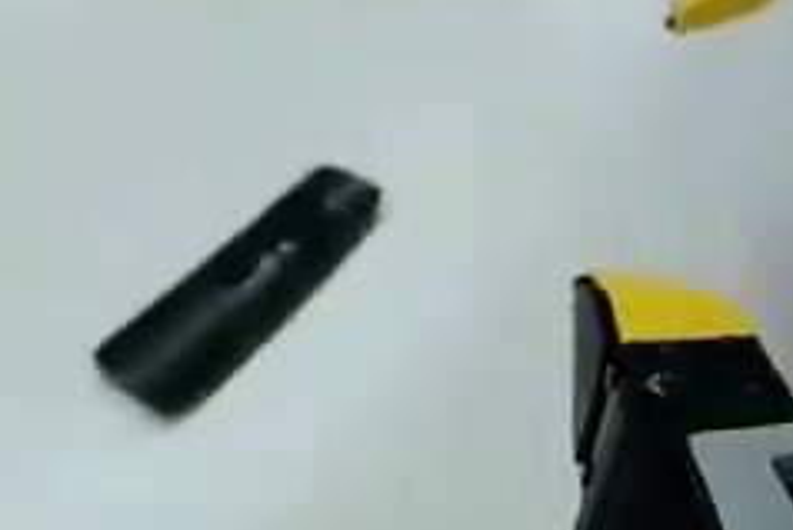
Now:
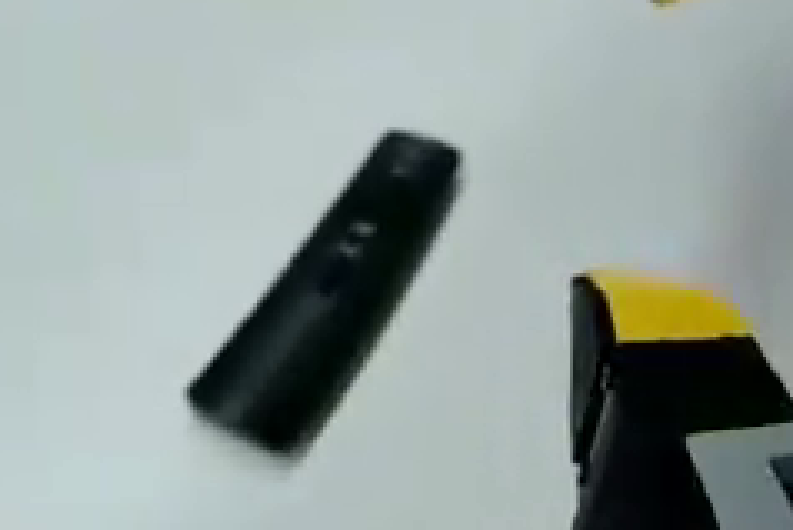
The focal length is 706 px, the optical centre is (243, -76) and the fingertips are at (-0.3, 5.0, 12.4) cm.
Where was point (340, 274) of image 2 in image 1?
[250, 278]
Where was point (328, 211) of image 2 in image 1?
[248, 226]
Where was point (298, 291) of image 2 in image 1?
[211, 287]
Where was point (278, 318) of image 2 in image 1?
[191, 306]
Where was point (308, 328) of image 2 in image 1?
[218, 319]
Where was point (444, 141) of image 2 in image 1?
[370, 180]
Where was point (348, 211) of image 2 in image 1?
[270, 229]
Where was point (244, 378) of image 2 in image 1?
[151, 352]
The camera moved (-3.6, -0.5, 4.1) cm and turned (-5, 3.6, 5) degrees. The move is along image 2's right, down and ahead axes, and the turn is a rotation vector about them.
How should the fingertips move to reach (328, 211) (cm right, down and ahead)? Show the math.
In image 1: (248, 226)
Lens distortion: noticeable, but triangulation still works here
With the camera's turn undone = (248, 226) rotated by (5, -3.6, -5) degrees = (227, 156)
Disparity in x = 227 - 328 = -101 px
Pixels from centre = 227 - 243 = -16 px
Depth = (focal length · move right - pixels from centre · move ahead) / disparity = (706 · (-3.6) - (-16) · 4.1) / (-101) = (-2541.6 - (-65.6)) / (-101) = -2476 / (-101) = 24.5 cm
Right of the camera ≈ 3.1 cm
Down from the camera ≈ 10.6 cm
Offset = (right, down, depth) - fingertips = (3.1, 10.6, 24.5) - (-0.3, 5.0, 12.4) = (3.4, 5.6, 12.1) cm
Between the fingers? no
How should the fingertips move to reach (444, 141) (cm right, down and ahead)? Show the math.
In image 1: (370, 180)
Lens distortion: noticeable, but triangulation still works here
With the camera's turn undone = (370, 180) rotated by (5, -3.6, -5) degrees = (340, 101)
Disparity in x = 340 - 444 = -104 px
Pixels from centre = 340 - 243 = 97 px
Depth = (focal length · move right - pixels from centre · move ahead) / disparity = (706 · (-3.6) - 97 · 4.1) / (-104) = (-2541.6 - 397.7) / (-104) = -2939.3 / (-104) = 28.3 cm
Right of the camera ≈ 8.6 cm
Down from the camera ≈ 9.3 cm
Offset = (right, down, depth) - fingertips = (8.6, 9.3, 28.3) - (-0.3, 5.0, 12.4) = (8.9, 4.3, 15.9) cm
Between the fingers? no
